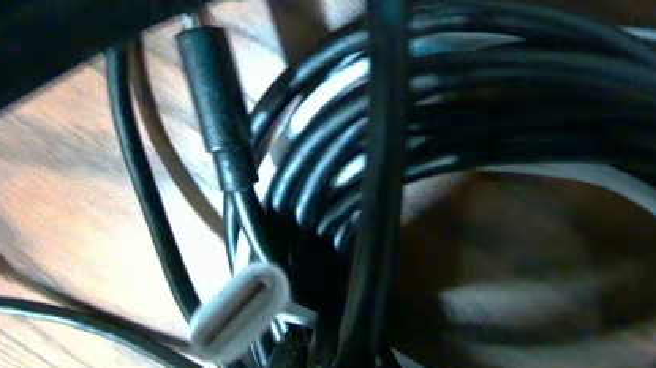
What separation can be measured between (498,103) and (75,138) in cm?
9.3

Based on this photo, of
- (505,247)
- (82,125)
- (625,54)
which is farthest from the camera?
(82,125)

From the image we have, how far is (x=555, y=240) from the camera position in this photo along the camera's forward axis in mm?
92

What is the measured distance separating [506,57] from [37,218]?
0.120 m

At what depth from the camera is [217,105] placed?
0.091 metres

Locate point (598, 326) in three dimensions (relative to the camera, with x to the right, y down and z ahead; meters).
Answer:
(0.050, 0.026, 0.095)

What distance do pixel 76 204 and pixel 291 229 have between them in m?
0.062

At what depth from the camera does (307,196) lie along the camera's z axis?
0.096 metres

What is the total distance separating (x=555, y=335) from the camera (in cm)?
9.8

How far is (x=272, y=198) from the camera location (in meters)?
0.098

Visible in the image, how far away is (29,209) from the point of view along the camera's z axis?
0.133 m

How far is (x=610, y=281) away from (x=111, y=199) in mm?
108

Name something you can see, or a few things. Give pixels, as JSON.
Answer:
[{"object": "cables", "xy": [561, 117]}]

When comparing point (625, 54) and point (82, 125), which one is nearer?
point (625, 54)

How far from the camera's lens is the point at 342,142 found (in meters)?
0.092

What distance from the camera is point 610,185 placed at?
0.084 meters

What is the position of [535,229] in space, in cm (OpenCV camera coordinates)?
(3.7, 0.8, 9.2)

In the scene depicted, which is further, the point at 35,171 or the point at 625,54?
the point at 35,171
